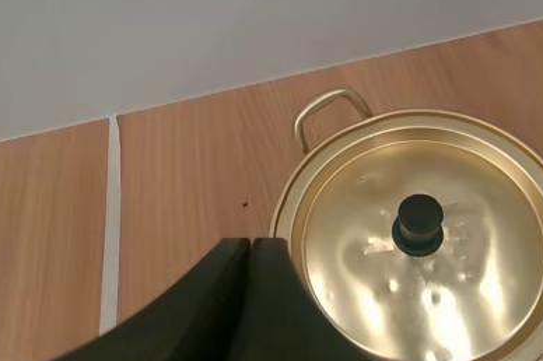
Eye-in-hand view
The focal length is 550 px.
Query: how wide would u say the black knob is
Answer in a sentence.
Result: It's about 1.0 inches across.
